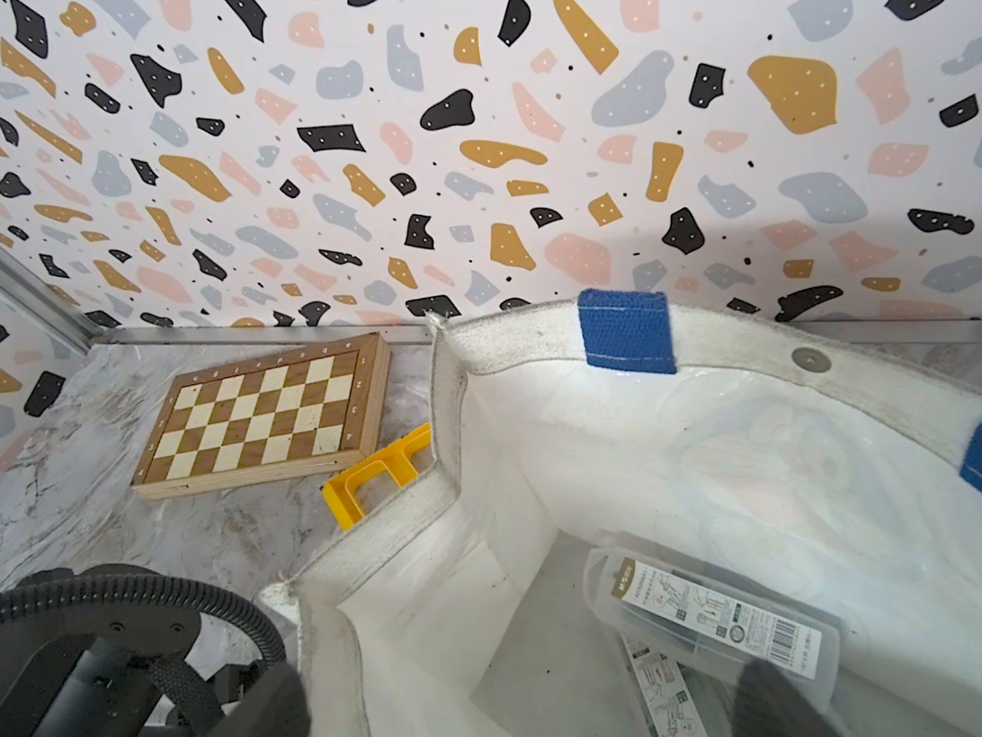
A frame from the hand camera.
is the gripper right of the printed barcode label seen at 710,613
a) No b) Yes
a
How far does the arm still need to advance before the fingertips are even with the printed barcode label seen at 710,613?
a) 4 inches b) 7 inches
b
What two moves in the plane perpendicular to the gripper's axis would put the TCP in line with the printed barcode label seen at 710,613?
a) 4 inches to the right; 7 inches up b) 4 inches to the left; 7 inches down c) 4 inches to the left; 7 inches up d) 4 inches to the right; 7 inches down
d
